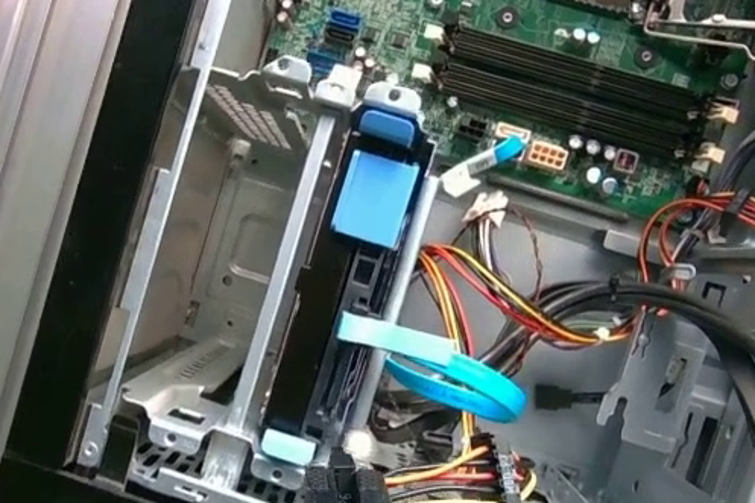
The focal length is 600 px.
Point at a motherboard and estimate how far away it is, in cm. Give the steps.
Position in the image: (491, 2)
Edges: (268, 54), (740, 54)
Apparent span = 740 − 268 = 472 px
Physical span ≈ 24.4 cm
Depth = focal length × physical span ÷ apparent span = 600 × 24.4 ÷ 472 = 31.0 cm
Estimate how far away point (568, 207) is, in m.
0.33
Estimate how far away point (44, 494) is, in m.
0.18
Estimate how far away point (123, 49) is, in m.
0.18
